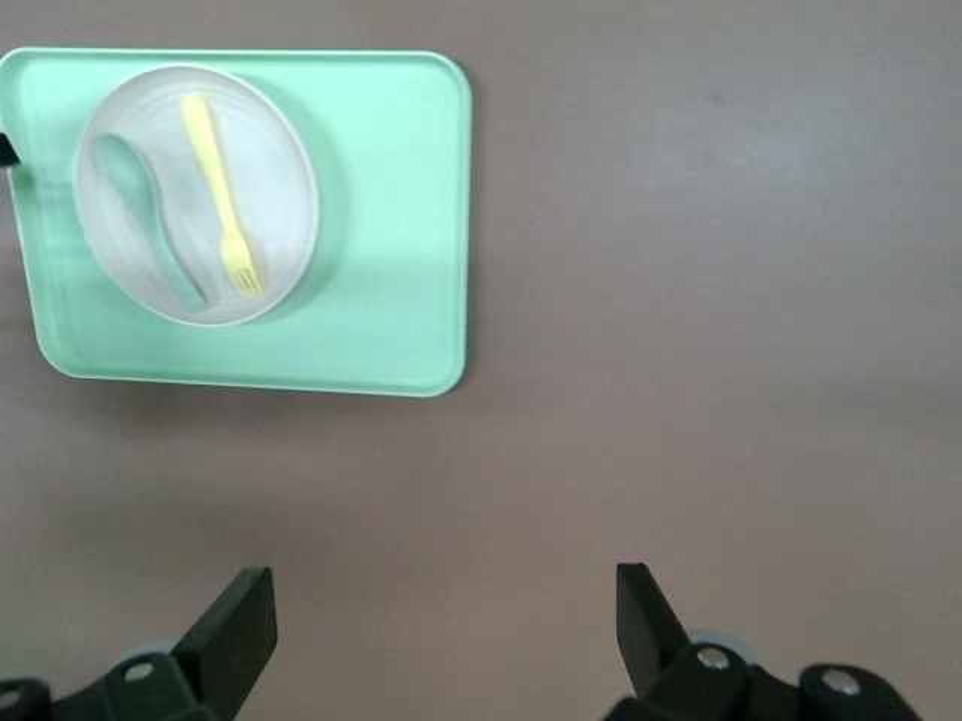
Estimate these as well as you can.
Input: Would you say the plate at (268, 168) is narrower than 47 cm? Answer in JSON.
Output: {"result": true}
Input: In the wrist camera image, does the light-green tray at (372, 319) need to be moved right or left to be at the muted-green spoon at (122, 161)? Answer in JSON.
Output: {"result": "left"}
Input: Toward the plate at (268, 168) in the image: is the light-green tray at (372, 319) moved up or down? Answer in JSON.
Output: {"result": "up"}
Input: Please say whether the fork at (196, 111) appears left or right of the light-green tray at (372, 319) in the photo. Answer in JSON.
Output: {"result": "left"}
Input: To get the light-green tray at (372, 319) to the fork at (196, 111), which way does it have to go in the frame: down or up? Answer in JSON.
Output: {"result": "up"}
Input: Someone wants to drag the plate at (268, 168) to the muted-green spoon at (122, 161). Do they drag it right or left in the picture? Answer in JSON.
Output: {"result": "left"}
Input: To put the muted-green spoon at (122, 161) at the light-green tray at (372, 319), which way in the frame must it move? Answer with up or down. Answer in JSON.
Output: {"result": "down"}
